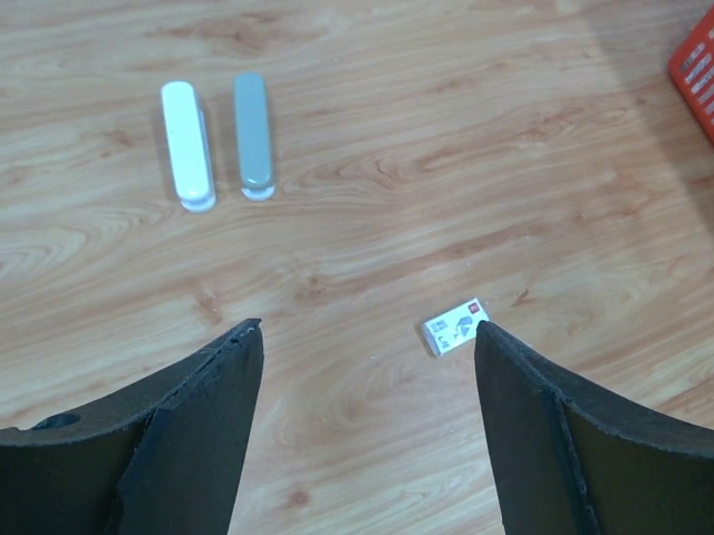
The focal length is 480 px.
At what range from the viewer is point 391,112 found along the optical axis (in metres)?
0.492

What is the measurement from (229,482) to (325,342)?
298 mm

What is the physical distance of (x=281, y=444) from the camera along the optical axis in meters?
0.384

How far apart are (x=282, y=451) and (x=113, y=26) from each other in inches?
17.24

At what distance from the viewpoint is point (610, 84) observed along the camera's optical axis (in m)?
0.542

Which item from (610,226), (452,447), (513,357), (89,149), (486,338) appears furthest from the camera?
(610,226)

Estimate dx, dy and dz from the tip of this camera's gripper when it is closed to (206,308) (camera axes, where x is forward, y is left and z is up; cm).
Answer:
(26.1, 13.0, -1.6)

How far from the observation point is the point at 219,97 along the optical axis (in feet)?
1.549

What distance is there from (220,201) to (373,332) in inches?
7.15

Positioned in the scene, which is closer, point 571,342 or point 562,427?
point 562,427

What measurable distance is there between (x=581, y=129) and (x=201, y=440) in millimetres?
536

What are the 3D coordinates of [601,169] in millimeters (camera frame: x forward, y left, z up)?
(504, -261, 104)

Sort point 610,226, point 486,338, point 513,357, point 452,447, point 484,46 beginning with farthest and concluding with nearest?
point 484,46, point 610,226, point 452,447, point 486,338, point 513,357

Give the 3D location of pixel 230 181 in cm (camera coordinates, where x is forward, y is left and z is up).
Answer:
(44.8, 11.6, 7.9)

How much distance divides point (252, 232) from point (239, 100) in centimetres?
11.4

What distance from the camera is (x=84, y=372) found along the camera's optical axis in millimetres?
383

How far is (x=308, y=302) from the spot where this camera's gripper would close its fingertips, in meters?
0.277

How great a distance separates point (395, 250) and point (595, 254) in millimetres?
203

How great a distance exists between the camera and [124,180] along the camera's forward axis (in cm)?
43.5

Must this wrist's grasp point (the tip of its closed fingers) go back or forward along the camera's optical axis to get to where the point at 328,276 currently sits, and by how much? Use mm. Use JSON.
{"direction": "forward", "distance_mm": 282}

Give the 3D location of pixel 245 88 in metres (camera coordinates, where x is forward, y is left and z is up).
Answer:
(0.422, 0.096, 0.155)

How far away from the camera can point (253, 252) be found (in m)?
0.430

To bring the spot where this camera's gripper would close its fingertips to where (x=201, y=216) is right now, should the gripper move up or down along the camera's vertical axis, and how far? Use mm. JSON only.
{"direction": "up", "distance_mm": 64}

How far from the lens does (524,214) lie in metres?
0.476

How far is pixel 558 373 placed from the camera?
101mm

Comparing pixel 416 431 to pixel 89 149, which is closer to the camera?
pixel 416 431

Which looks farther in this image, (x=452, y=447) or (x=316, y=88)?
(x=316, y=88)
